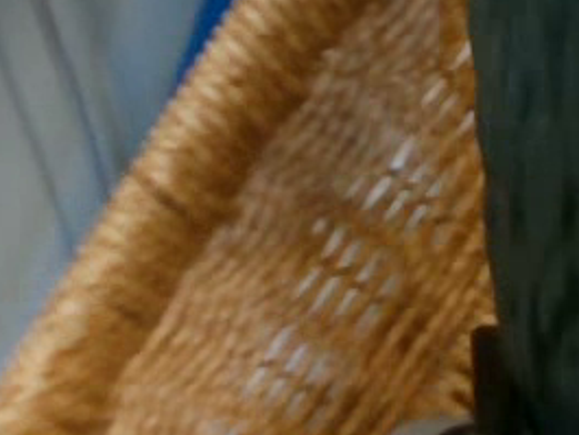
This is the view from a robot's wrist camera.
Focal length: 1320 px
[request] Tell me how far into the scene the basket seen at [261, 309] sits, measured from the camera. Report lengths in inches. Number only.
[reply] 9.5
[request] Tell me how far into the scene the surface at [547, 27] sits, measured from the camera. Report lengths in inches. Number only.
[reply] 5.3
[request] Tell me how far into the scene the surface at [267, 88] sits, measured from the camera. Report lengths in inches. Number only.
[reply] 8.4
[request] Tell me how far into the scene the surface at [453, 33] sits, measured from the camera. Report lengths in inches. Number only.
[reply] 9.0
